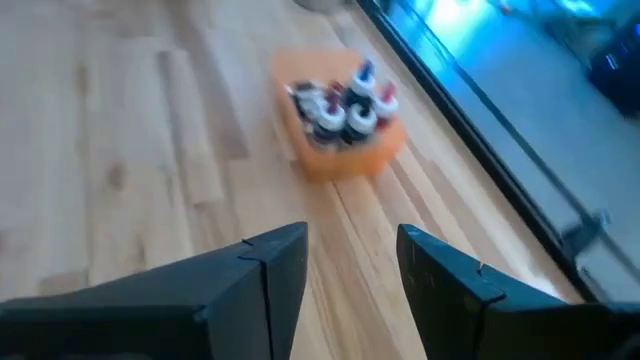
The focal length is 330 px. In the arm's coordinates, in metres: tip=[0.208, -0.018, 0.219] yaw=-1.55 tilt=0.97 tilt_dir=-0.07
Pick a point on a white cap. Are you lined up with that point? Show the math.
White cap: at (363, 124)
Spot straight below the gripper: (305, 345)
Gap right in the picture: about 0.048 m
Gap up in the picture: about 0.202 m
Picture right, in the arm's axes = (cos(yaw), sin(yaw)) = (cos(-1.55), sin(-1.55)) = (0.021, -1.000)
Picture up, in the arm's axes = (-sin(yaw), cos(yaw)) = (1.000, 0.021)
Move = gap right * picture right + gap up * picture up = 0.048 * (0.021, -1.000) + 0.202 * (1.000, 0.021) = (0.203, -0.044) m
Target = tip + move = (0.208, -0.018) + (0.203, -0.044) = (0.411, -0.062) m
Length of the move = sqrt(0.203^2 + (-0.044)^2) = 0.208 m
Lined up (within 0.02 m)? 0.208 >= 0.02, so no
